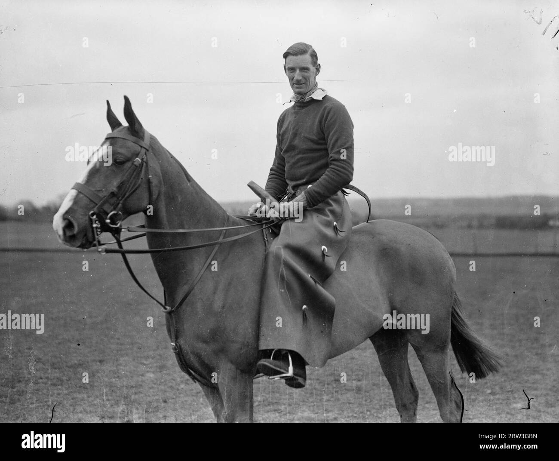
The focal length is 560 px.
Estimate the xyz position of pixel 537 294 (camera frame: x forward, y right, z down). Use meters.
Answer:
(12.95, 6.00, 1.50)

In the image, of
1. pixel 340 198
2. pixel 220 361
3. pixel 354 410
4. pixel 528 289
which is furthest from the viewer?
pixel 528 289

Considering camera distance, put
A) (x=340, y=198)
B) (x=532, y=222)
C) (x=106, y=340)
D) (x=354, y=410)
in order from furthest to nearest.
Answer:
(x=532, y=222), (x=106, y=340), (x=354, y=410), (x=340, y=198)

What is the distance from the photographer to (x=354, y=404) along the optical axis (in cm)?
690

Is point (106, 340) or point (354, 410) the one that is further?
point (106, 340)

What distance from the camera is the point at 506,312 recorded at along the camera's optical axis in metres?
12.0

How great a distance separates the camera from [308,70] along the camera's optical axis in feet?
14.9

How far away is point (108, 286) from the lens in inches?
402

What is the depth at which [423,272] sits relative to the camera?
16.1 feet

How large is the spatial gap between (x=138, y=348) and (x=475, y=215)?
6.69 meters

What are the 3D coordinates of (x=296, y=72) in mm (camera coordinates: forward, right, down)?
(4527, 142, -1289)

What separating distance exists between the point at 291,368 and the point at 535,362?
6453mm

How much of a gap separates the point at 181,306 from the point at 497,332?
8142 millimetres

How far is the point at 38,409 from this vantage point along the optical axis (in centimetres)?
621

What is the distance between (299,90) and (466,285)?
1097 centimetres

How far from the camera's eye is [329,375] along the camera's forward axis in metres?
8.16

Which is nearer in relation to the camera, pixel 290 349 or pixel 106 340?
pixel 290 349

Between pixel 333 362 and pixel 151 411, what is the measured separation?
322 cm

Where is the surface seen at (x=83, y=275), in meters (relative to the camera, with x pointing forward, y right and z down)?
(11.09, -3.90, 0.89)

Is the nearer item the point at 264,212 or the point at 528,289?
the point at 264,212

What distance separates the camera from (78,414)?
6207mm

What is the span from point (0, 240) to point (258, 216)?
462 cm

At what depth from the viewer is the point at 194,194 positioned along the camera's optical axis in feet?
13.4
